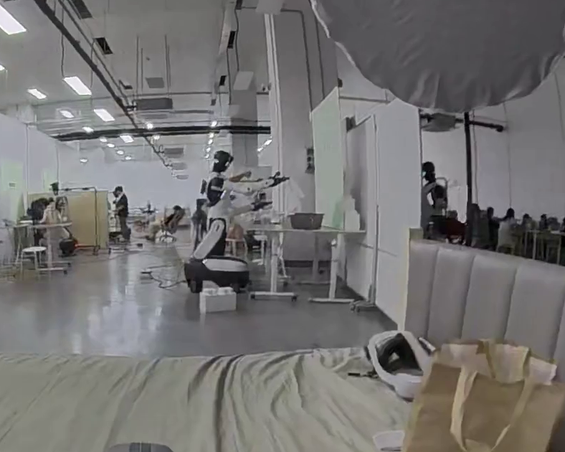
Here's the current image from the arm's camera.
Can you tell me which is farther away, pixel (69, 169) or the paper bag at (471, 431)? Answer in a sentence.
Between the paper bag at (471, 431) and pixel (69, 169), the one that lies farther from the camera is pixel (69, 169).
